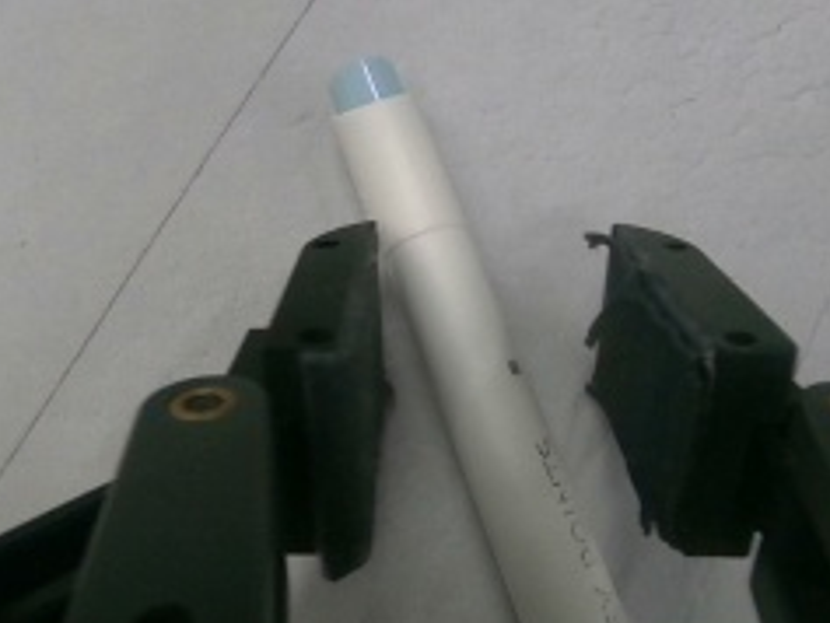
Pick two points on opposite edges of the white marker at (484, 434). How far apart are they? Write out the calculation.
Real size ~ 1.2 cm
Endpoints: (453, 447), (538, 414)
Size in pixels = sqrt((538 - 453)**2 + (447 - 414)**2) = 91 px
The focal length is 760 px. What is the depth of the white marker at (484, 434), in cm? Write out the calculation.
Distance from the camera = focal length * real size / size in pixels = 760 * 1.2 / 91 = 10.0 cm
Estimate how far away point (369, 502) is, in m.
0.085
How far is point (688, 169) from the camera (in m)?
0.117
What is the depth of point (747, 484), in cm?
7.7
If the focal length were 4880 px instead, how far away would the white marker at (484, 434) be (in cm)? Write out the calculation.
Distance from the camera = focal length * real size / size in pixels = 4880 * 1.2 / 91 = 64.4 cm
